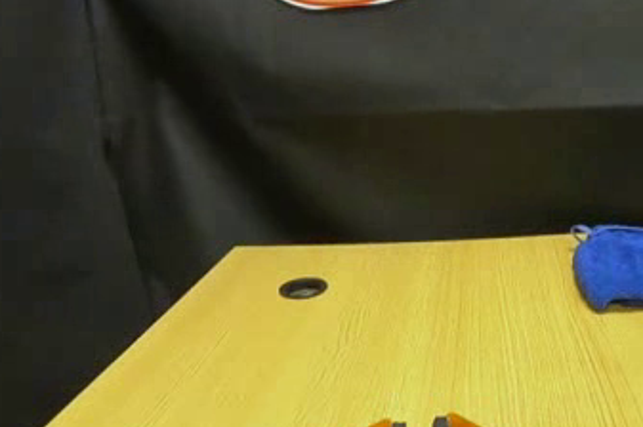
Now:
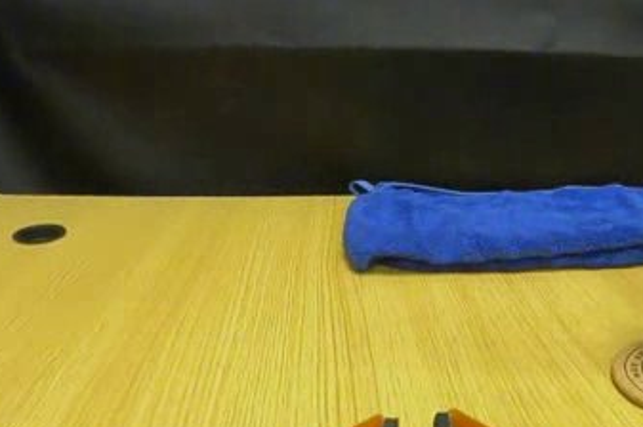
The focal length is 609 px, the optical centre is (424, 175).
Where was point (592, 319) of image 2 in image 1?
out of view
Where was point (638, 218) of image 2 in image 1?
out of view
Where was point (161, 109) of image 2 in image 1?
[395, 165]
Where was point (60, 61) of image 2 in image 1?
[291, 124]
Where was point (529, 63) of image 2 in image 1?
out of view
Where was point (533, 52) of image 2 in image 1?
out of view
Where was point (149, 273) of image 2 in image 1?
[424, 321]
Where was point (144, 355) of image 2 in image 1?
[452, 396]
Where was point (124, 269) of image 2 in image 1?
[401, 318]
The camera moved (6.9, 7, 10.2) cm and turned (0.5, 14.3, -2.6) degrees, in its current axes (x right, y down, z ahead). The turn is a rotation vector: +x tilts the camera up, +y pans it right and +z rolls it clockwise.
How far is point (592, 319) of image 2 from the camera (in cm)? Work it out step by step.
Match in image 1: out of view, so can't triangulate
Depth ≈ 38.7 cm
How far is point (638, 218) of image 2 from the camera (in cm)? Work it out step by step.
Match in image 1: out of view, so can't triangulate
Depth ≈ 50.8 cm
